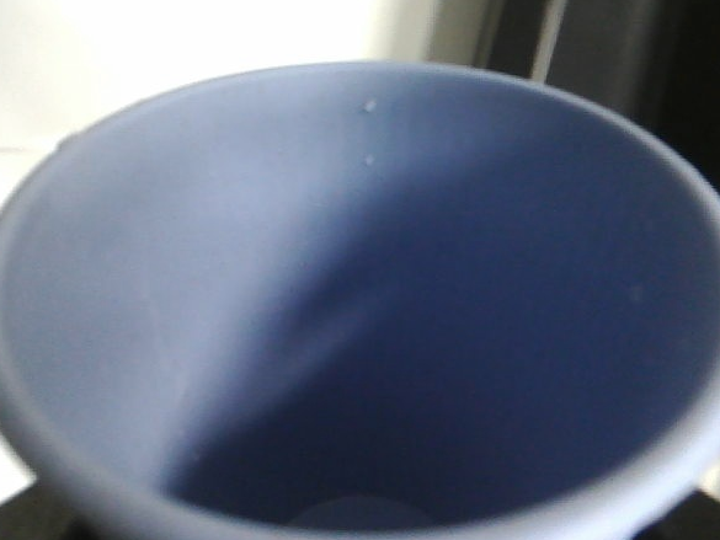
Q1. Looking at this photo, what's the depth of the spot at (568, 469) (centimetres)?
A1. Somewhere near 10 cm.

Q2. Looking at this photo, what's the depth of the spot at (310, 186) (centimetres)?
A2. Somewhere near 12 cm.

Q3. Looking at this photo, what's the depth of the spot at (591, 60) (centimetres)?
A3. Somewhere near 31 cm.

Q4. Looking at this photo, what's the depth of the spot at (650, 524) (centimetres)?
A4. Somewhere near 6 cm.

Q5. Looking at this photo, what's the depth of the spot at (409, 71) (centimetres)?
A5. Somewhere near 11 cm.

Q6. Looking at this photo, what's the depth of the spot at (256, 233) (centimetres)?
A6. Somewhere near 12 cm.

